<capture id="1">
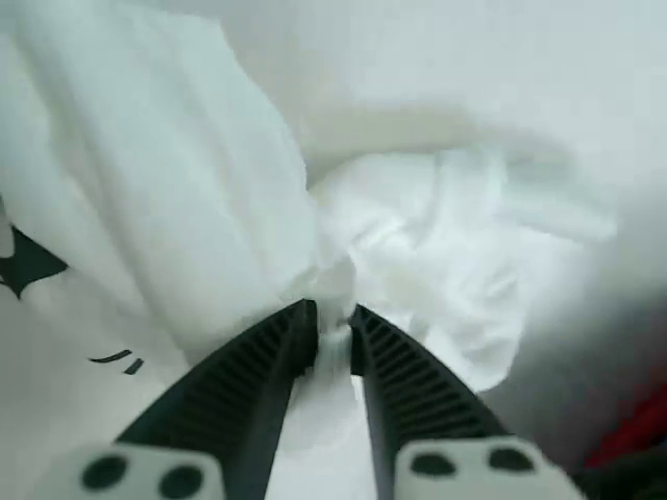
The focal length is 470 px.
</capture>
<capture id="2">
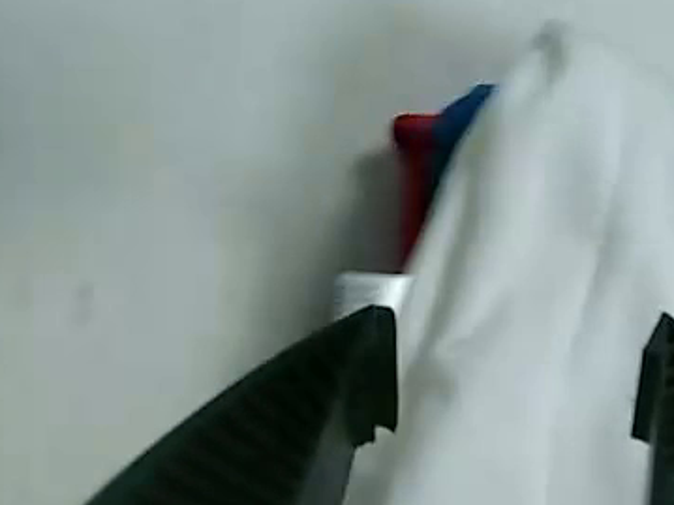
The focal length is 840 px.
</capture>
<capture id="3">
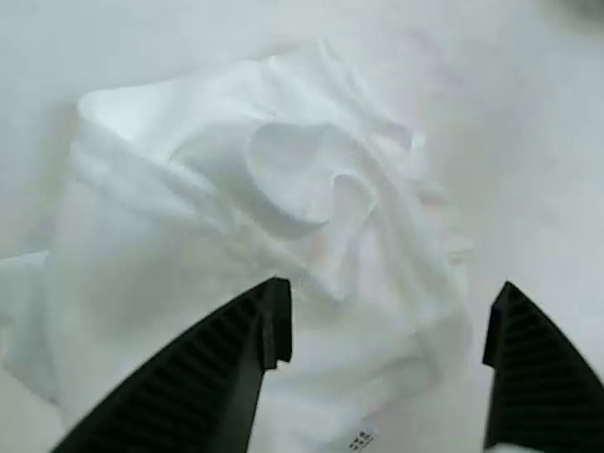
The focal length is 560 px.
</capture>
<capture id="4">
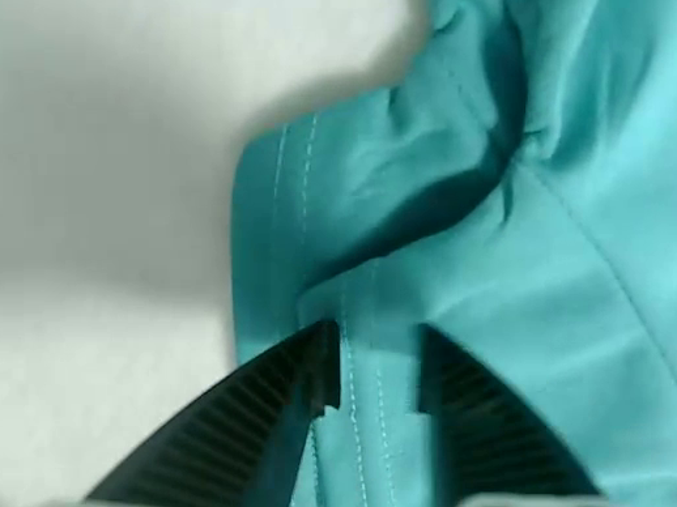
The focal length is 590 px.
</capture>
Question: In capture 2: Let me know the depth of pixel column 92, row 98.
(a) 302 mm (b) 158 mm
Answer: (a)

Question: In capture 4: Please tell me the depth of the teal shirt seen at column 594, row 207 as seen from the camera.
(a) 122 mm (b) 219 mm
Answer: (a)

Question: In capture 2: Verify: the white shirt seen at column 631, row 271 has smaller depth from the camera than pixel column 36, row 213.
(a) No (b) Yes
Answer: (b)

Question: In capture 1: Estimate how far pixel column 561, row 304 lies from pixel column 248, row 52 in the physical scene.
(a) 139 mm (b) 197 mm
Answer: (a)

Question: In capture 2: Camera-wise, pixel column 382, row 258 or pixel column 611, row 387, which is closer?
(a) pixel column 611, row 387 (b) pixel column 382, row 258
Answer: (a)

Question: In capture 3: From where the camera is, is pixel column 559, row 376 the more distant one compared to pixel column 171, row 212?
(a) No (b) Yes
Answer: (a)

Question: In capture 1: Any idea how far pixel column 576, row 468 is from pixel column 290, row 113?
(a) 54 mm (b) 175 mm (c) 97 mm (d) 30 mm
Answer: (b)

